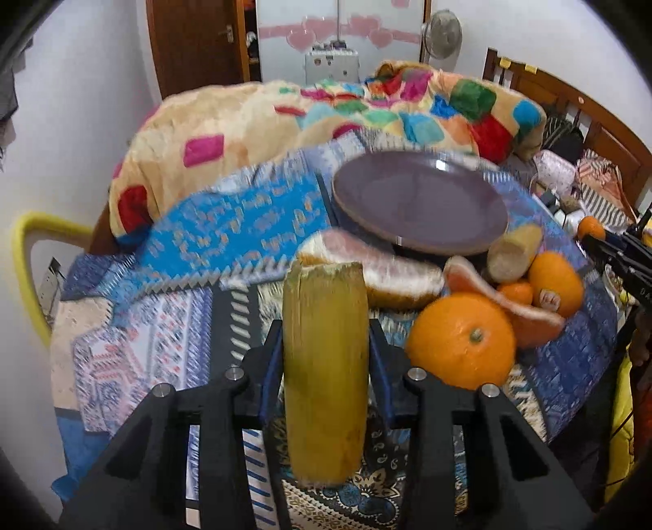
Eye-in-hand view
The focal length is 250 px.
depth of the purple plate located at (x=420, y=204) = 24.8 centimetres
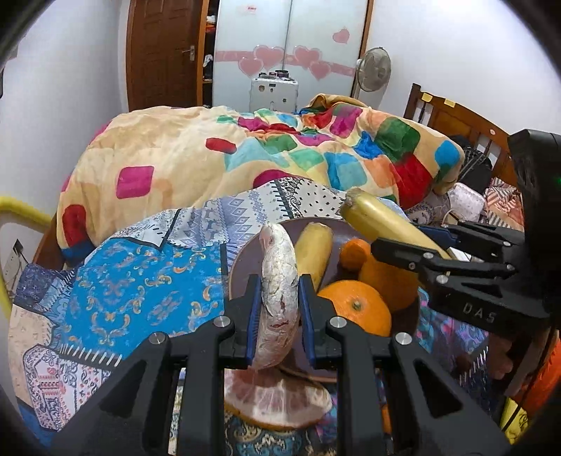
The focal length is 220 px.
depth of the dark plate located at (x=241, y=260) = 21.4 centimetres
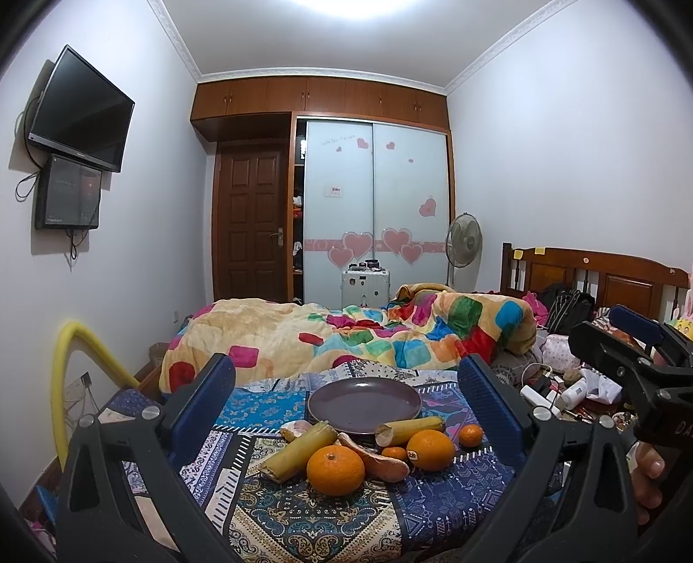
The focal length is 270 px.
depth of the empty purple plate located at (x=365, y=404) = 45.0 centimetres
